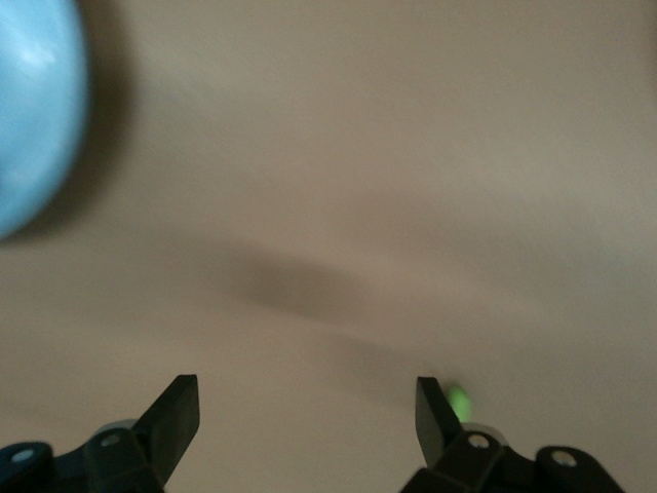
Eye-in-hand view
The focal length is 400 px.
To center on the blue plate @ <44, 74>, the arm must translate left.
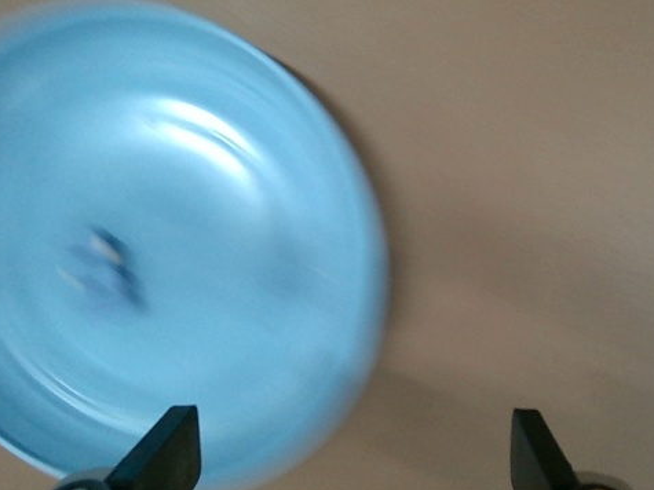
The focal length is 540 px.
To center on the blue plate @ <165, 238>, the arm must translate left.
